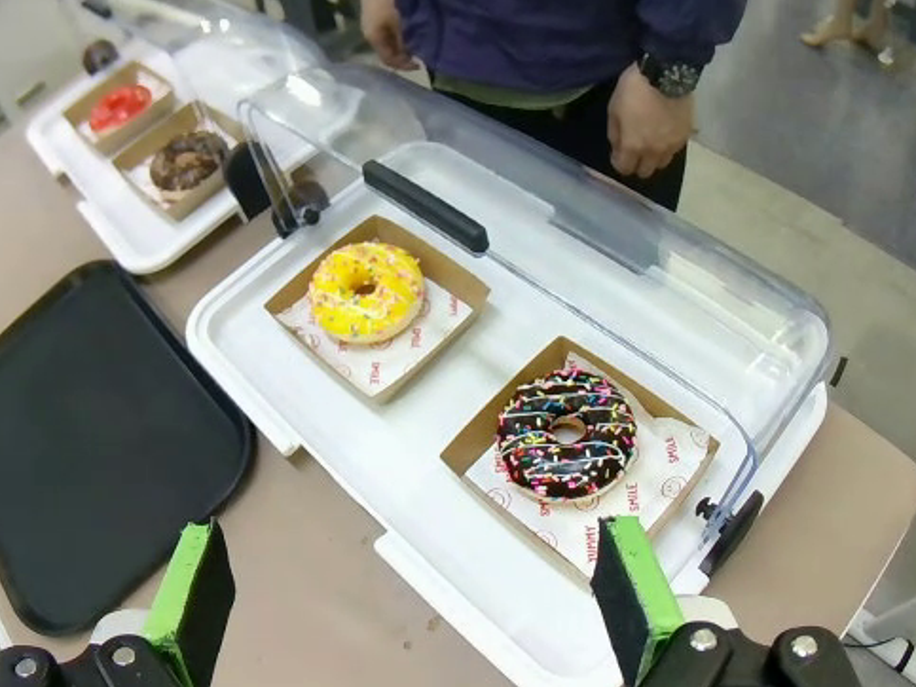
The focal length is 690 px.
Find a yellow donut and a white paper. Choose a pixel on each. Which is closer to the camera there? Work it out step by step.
Yellow donut: at (368, 285), depth ≈ 55.9 cm
White paper: at (672, 446), depth ≈ 44.3 cm
Depths: 44.3 < 55.9
Closer to the camera: white paper
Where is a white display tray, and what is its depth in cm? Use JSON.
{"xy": [141, 236], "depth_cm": 68.0}
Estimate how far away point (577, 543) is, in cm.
42.3
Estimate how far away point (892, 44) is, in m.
1.964
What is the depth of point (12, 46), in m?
2.572
